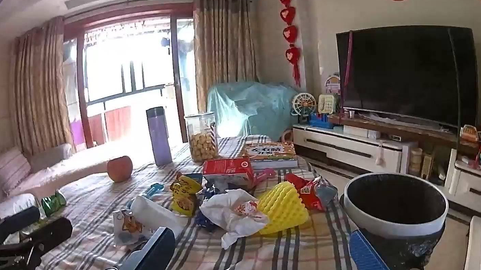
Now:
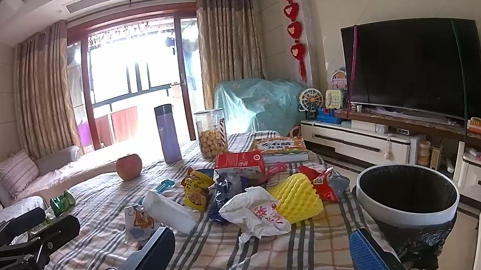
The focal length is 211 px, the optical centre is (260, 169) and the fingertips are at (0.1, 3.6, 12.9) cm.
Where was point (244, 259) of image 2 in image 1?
[229, 267]
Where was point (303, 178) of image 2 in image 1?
[289, 187]
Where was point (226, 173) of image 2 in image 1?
[214, 179]
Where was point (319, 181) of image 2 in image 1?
[306, 191]
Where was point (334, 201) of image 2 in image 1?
[321, 210]
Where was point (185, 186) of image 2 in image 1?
[173, 191]
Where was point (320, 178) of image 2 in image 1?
[307, 187]
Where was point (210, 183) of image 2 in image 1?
[198, 189]
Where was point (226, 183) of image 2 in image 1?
[213, 190]
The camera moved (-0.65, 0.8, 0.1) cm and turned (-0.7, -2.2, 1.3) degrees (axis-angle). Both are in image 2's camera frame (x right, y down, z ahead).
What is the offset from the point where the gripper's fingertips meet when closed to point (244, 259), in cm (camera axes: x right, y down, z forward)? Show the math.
In image 1: (229, 267)
Lens distortion: small
With the camera's turn undone = (229, 267) rotated by (0.7, 2.2, -1.3) degrees = (240, 264)
Shift in y = 264 − 259 = 5 px, too small to triangulate
Depth by eye ≈ 24.1 cm
Right of the camera ≈ -2.0 cm
Down from the camera ≈ 11.2 cm
Offset = (right, down, depth) − fingertips = (-2.0, 11.2, 24.1) − (0.1, 3.6, 12.9) = (-2.1, 7.6, 11.2) cm
If I closed now, would that point be between the fingertips? no
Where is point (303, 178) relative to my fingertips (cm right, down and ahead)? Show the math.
In image 1: (289, 187)
Lens distortion: small
With the camera's turn undone = (289, 187) rotated by (0.7, 2.2, -1.3) degrees = (298, 184)
Shift in y = 184 − 178 = 6 px, too small to triangulate
Depth by eye ≈ 28.5 cm
Right of the camera = (x − centre x) × depth ÷ focal length = (303 − 260) × 28.5 ÷ 211 = 5.8 cm
Down from the camera = (y − centre y) × depth ÷ focal length = (178 − 169) × 28.5 ÷ 211 = 1.2 cm
Offset = (right, down, depth) − fingertips = (5.8, 1.2, 28.5) − (0.1, 3.6, 12.9) = (5.7, -2.4, 15.6) cm
If I closed now, would that point be between the fingertips? no
